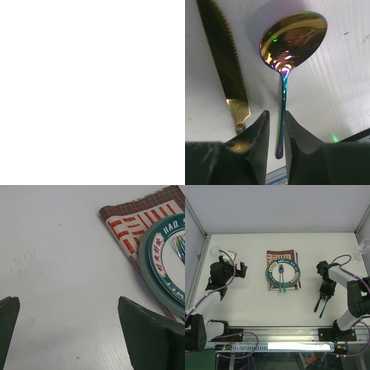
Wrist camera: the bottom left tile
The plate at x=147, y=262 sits 19.1 cm from the gripper's fingertips.
